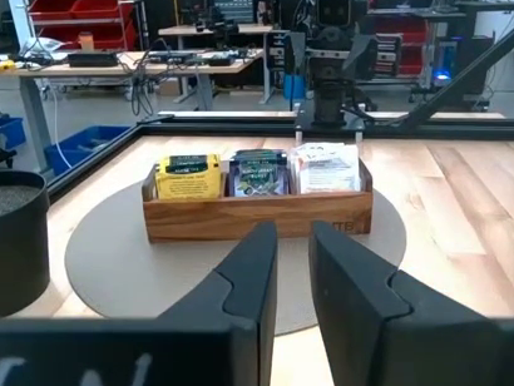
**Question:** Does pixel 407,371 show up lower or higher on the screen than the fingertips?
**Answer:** lower

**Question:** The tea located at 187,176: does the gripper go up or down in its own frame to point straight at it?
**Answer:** down

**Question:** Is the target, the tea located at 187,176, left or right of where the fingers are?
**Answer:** left

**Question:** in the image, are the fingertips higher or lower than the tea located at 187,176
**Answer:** lower

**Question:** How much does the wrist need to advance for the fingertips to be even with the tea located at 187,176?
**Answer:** 30.0 centimetres

